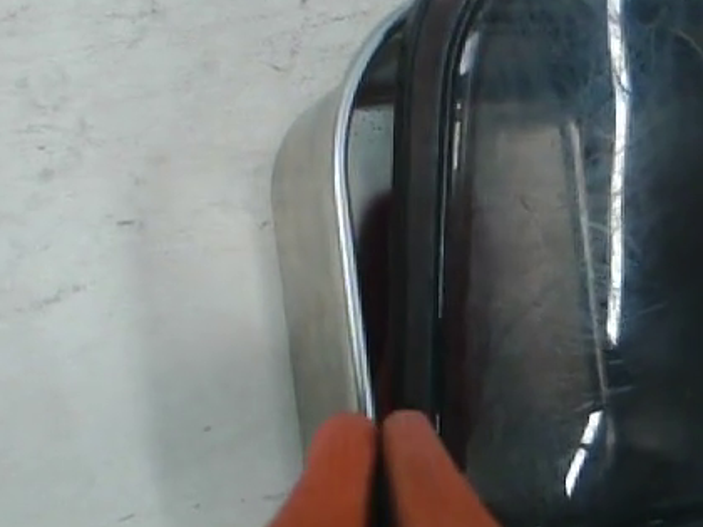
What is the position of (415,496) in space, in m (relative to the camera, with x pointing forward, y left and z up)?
(0.091, -0.007, -0.026)

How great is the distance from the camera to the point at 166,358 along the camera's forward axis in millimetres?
200

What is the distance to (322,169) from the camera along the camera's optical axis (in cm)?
15.8

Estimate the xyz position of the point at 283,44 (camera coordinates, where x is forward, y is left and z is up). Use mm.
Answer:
(215, 18, 57)

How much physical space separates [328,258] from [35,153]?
76 mm

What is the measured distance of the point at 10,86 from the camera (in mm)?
185

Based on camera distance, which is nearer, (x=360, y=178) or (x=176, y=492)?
(x=176, y=492)

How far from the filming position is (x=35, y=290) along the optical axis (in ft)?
0.611

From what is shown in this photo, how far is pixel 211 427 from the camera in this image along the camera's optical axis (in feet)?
0.672

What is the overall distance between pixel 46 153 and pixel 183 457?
7.8 centimetres

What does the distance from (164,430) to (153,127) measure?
7.3 centimetres

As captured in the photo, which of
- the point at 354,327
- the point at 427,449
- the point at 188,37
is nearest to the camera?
the point at 427,449

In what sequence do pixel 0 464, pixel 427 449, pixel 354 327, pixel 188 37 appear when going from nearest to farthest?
pixel 427 449 → pixel 354 327 → pixel 0 464 → pixel 188 37

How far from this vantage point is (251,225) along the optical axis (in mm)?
210

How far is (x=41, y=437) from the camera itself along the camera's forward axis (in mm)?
186

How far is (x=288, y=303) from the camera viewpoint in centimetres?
20.9

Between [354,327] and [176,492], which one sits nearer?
[354,327]

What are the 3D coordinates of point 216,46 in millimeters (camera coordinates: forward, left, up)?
(207, 34, 54)

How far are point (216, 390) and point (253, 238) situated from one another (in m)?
0.039

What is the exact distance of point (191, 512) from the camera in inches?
7.96

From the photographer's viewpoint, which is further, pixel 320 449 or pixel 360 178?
pixel 360 178

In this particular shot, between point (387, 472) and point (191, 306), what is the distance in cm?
11.3
